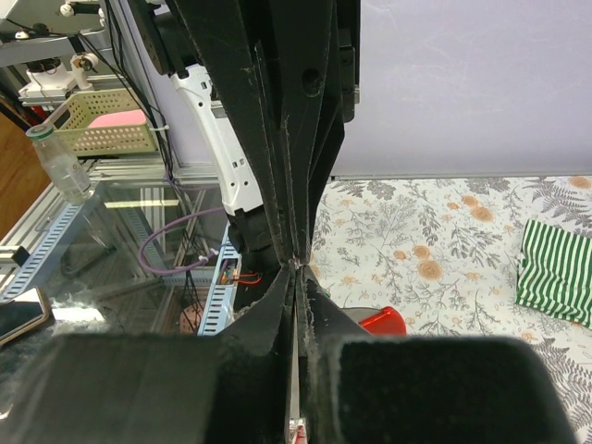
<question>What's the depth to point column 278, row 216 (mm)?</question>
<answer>About 154 mm</answer>
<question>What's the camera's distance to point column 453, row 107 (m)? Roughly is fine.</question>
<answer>About 0.73 m</answer>
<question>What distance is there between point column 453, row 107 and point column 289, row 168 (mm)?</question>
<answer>About 697 mm</answer>
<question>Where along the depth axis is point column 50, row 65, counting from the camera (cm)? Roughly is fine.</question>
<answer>About 116 cm</answer>
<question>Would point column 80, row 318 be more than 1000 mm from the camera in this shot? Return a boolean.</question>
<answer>False</answer>
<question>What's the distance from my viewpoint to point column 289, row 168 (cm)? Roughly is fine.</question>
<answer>About 14 cm</answer>
